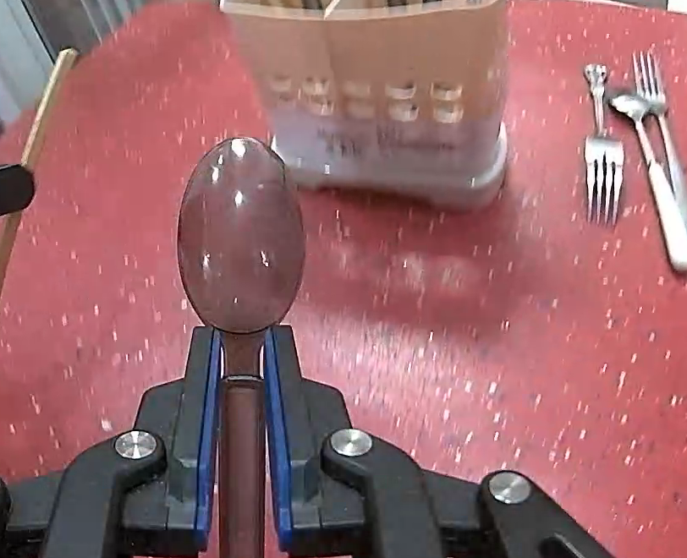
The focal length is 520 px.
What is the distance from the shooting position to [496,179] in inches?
11.21

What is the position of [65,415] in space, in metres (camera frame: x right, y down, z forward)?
(-0.150, 0.081, 0.254)

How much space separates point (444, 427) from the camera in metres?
0.230

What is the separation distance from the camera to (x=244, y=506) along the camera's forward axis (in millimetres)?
97

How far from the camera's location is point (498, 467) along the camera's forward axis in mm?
214

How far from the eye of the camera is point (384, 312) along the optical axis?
0.273 metres

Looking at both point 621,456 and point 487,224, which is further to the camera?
point 487,224

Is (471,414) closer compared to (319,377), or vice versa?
(471,414)

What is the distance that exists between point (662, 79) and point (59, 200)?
51.5 cm

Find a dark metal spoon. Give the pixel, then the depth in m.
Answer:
(239,221), 0.125 m

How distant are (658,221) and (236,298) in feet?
0.893

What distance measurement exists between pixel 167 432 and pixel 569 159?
0.318 metres

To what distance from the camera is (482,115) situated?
0.242 m

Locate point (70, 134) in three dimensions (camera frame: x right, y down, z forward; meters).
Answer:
(-0.265, -0.139, 0.445)

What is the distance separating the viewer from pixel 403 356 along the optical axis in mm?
256

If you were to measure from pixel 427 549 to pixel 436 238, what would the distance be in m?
0.248

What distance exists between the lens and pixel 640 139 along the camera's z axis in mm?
318

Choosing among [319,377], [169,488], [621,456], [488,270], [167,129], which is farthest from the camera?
[167,129]
